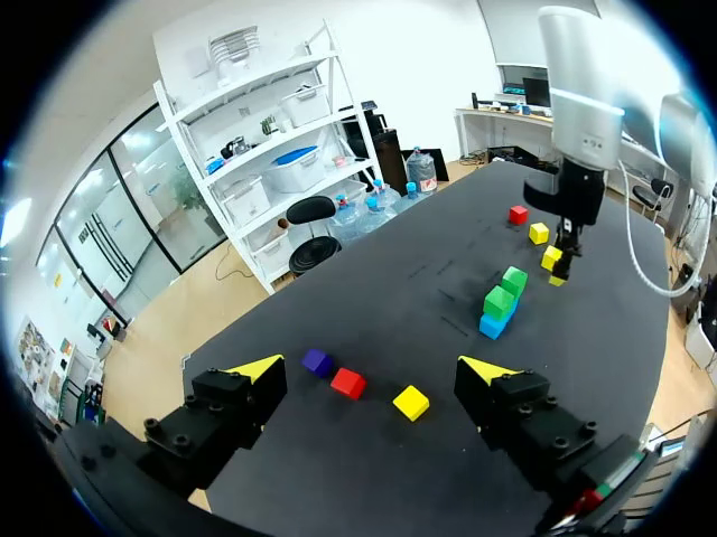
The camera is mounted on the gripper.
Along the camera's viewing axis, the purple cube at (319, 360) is 0.31 m out.
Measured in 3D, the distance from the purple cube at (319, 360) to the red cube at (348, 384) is 0.06 m.
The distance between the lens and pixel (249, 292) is 1.78 m.
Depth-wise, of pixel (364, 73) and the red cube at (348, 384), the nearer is the red cube at (348, 384).
